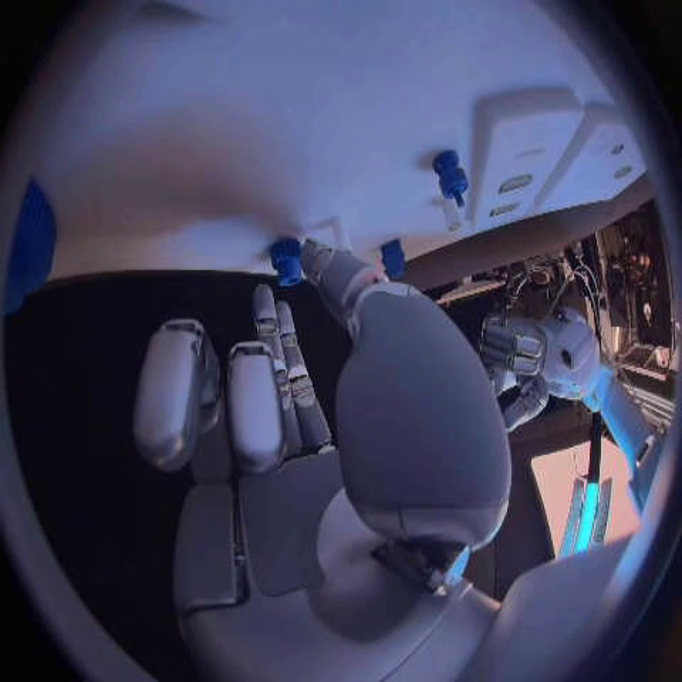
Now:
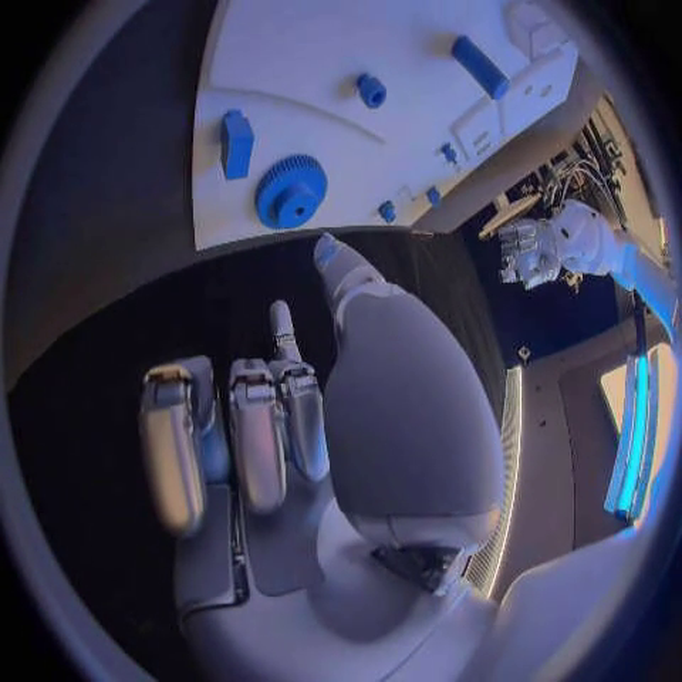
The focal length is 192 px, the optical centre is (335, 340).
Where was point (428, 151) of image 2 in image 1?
[408, 146]
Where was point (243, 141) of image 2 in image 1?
moved
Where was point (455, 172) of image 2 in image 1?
[441, 228]
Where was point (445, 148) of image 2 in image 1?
[448, 162]
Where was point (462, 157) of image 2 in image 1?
[465, 204]
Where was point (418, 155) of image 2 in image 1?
[379, 144]
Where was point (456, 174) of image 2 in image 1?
[442, 231]
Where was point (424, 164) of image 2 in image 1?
[391, 179]
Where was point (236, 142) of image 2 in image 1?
moved
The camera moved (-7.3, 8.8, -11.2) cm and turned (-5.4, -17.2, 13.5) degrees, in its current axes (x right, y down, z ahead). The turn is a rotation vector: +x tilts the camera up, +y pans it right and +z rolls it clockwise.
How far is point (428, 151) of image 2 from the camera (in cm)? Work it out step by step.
In image 1: (408, 146)
Lens distortion: too large to triangulate
Estimated depth ≈ 16.0 cm
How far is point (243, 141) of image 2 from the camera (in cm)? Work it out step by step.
In image 1: it moved, so can't triangulate
Estimated depth ≈ 6.3 cm
